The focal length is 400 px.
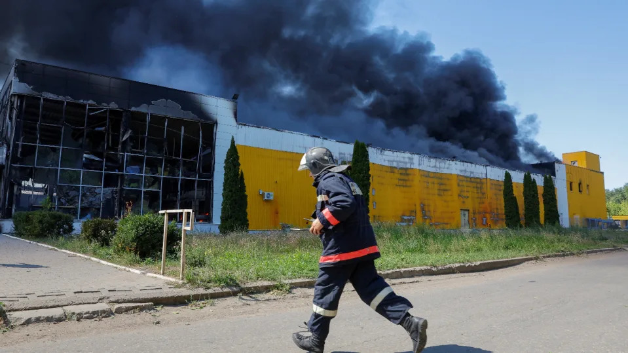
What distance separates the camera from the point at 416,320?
3.09 meters

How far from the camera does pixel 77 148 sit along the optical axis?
23.0 metres

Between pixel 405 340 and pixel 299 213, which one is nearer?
pixel 405 340

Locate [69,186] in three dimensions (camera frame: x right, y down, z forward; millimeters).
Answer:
(-13532, 543, 22328)

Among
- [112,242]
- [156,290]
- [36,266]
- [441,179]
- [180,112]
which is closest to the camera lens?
[156,290]

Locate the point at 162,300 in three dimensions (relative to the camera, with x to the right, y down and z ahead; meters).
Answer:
(-1.93, 1.58, 5.14)

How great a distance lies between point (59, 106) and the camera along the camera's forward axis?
22.3 meters

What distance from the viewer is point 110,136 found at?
78.8 feet

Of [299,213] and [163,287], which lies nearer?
[163,287]

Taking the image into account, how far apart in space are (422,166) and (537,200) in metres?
13.6

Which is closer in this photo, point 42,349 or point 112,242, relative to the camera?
point 42,349

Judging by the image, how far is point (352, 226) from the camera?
332 centimetres

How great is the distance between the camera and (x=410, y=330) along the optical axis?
3.09 meters

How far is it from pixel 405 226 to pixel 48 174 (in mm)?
18992

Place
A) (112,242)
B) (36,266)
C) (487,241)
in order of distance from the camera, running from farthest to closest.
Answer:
(487,241) > (112,242) > (36,266)

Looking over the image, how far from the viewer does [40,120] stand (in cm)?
2177

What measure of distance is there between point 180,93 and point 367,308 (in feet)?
77.4

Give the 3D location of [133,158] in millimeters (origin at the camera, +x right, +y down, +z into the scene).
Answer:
(-11007, -1077, 24609)

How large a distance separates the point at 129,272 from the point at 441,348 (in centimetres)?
565

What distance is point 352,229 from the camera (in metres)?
3.32

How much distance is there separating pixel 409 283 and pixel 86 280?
546 centimetres

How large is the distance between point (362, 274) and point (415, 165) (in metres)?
35.0

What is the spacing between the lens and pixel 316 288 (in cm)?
328
